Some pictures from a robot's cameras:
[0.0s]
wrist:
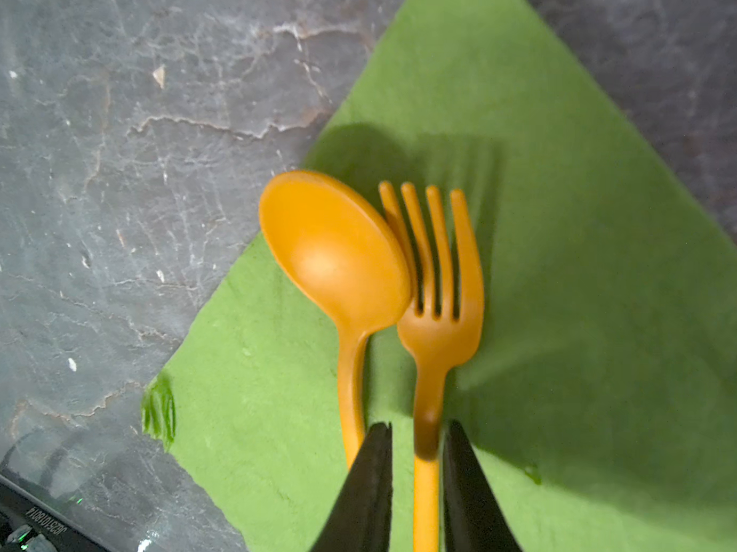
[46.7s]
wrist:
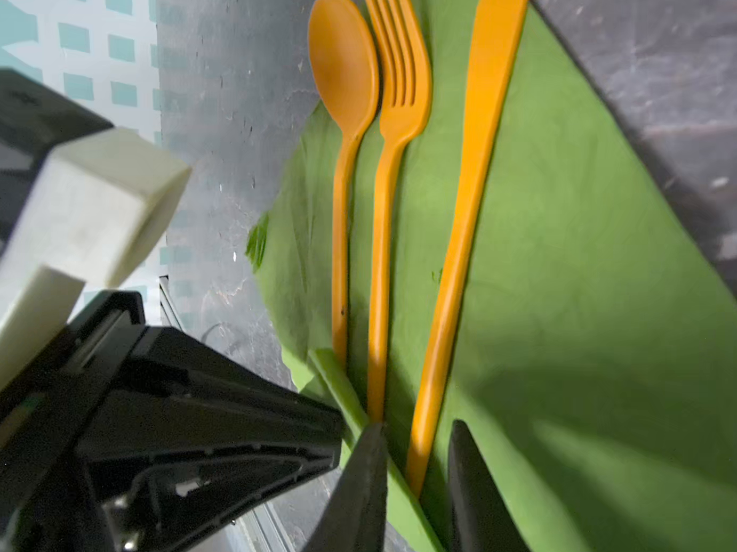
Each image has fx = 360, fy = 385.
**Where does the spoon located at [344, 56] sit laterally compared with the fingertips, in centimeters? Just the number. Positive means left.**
2.4

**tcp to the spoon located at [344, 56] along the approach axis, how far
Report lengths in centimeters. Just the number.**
8.3

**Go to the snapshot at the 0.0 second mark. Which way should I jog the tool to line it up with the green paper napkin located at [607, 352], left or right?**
right

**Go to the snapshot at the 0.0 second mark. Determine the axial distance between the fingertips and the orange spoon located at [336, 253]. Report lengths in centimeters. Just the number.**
1.6

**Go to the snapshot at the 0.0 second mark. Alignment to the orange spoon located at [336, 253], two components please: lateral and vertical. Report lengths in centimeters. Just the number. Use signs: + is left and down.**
[1.8, -4.6]

